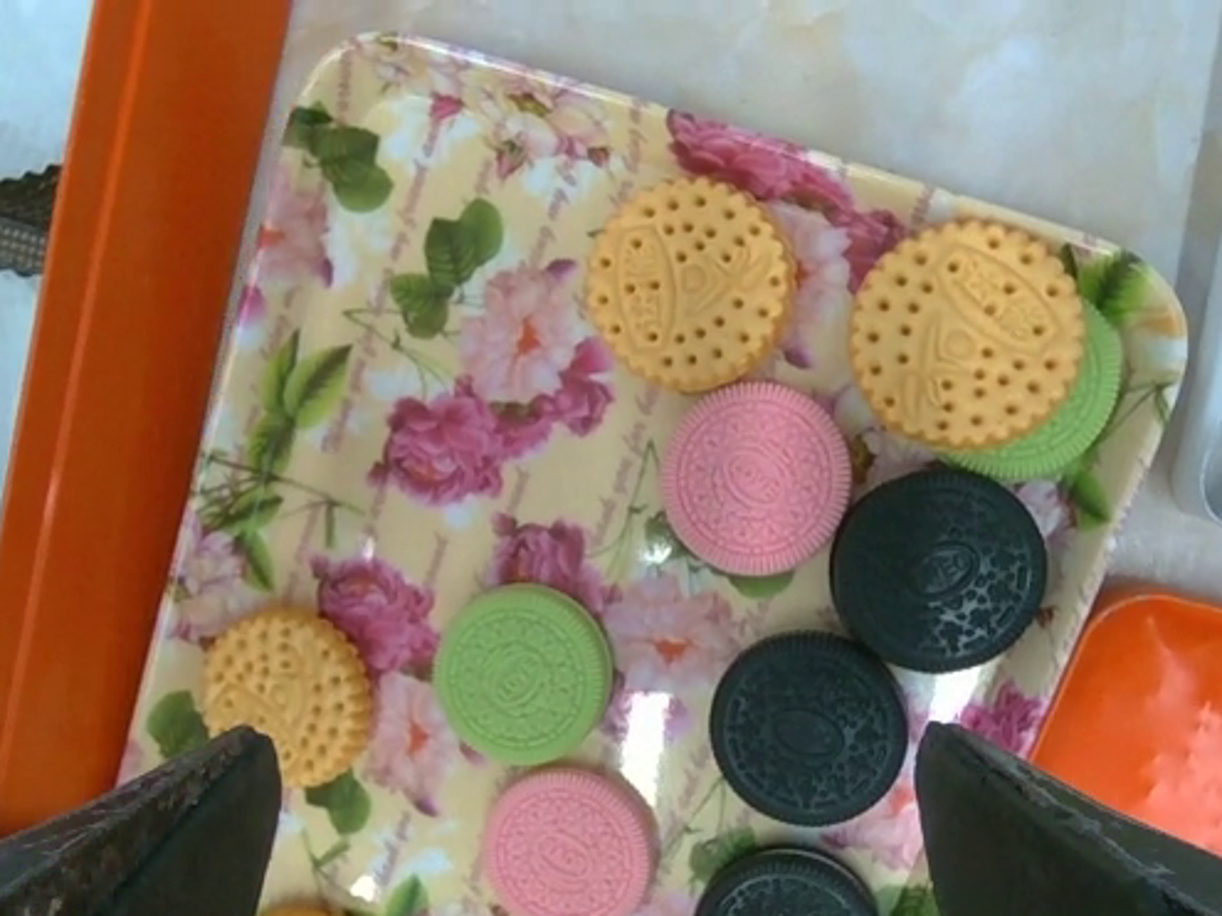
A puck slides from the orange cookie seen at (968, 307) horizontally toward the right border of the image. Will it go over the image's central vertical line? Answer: no
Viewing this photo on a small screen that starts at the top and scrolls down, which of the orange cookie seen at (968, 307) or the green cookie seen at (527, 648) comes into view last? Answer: the green cookie
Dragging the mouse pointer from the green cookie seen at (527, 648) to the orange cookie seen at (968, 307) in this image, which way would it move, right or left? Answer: right
